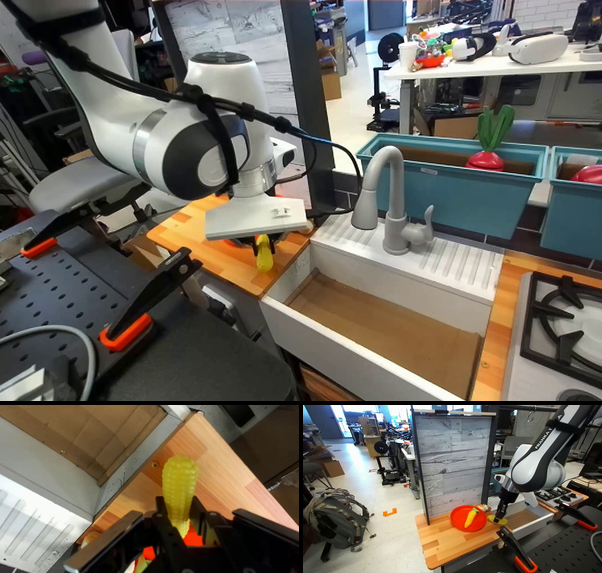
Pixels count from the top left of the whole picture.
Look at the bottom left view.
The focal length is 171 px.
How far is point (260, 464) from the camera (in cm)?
54.4
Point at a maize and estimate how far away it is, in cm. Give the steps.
Pixel: (179, 481)
Opposite edges: (162, 493), (192, 498)
Apparent span = sqrt((192 - 162)^2 + (498 - 493)^2) = 30 px
Real span ≈ 2.7 cm
Distance from the camera = focal length * real span / apparent span = 171 * 2.7 / 30 = 15.4 cm
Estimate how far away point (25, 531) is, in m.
0.196
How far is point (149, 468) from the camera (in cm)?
17.2
